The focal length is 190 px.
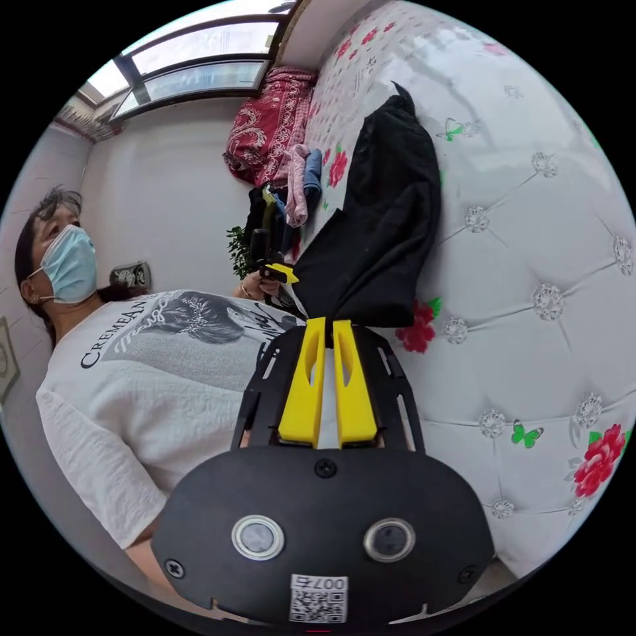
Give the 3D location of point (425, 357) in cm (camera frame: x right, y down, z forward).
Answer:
(15.3, 4.5, 23.0)

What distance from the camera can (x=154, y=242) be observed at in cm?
123.3

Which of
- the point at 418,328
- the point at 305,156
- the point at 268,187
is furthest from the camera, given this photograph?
the point at 268,187

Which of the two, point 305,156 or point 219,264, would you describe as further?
point 219,264

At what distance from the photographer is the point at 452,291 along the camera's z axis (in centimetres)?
18.9

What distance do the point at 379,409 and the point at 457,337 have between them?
0.618 ft

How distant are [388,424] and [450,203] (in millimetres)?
264

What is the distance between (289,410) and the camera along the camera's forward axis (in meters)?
0.07

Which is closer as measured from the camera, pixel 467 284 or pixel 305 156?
pixel 467 284

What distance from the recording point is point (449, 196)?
16.8 centimetres

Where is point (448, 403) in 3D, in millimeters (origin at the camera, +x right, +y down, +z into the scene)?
(169, 99, 188)

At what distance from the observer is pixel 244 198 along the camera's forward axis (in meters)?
1.40

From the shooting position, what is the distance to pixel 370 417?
0.210ft

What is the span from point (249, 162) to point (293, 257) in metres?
0.90

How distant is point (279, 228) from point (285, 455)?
98.1cm

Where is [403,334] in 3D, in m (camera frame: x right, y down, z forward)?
(0.138, 0.015, 0.274)

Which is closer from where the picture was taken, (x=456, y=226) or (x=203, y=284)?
(x=456, y=226)

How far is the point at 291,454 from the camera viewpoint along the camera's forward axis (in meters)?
0.05

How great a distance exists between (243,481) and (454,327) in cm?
24.4

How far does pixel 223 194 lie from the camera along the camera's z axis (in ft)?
4.33

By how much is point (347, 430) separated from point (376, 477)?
2.1 cm

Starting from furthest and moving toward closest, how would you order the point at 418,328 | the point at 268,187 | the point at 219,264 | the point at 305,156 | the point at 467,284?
the point at 219,264 → the point at 268,187 → the point at 305,156 → the point at 418,328 → the point at 467,284

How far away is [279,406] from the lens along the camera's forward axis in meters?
0.07
